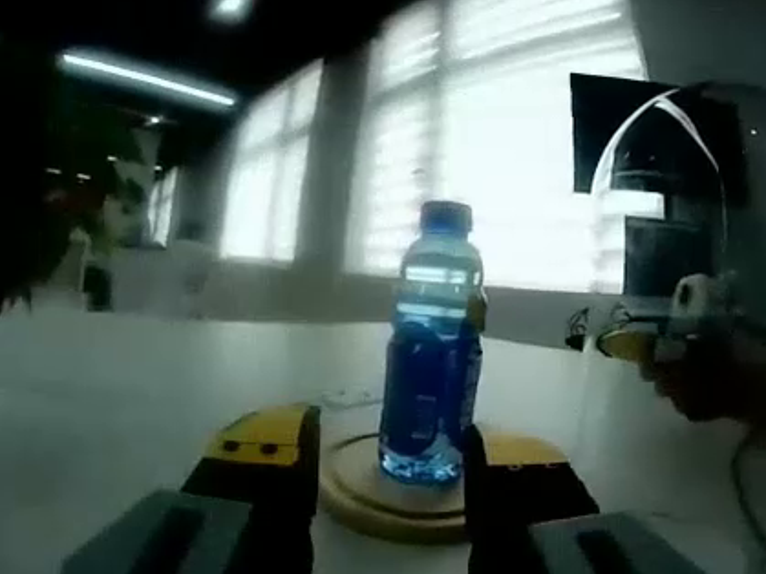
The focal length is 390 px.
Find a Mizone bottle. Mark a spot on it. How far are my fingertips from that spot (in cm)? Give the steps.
Where the fingertips would meet: pixel (396, 398), depth ≈ 12.4 cm
Mizone bottle: pixel (432, 346), depth ≈ 25.6 cm
Forward = object depth - fingertip depth = 25.6 - 12.4 = 13.2 cm
Right of the fingertips ≈ 2.2 cm
Down from the fingertips ≈ 1.5 cm
Straight-line distance = sqrt(forward^2 + right^2 + down^2) = sqrt(13.2^2 + 2.2^2 + 1.5^2) = 13.5 cm
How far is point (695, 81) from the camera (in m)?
1.099
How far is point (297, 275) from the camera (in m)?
2.746
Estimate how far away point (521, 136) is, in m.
1.700
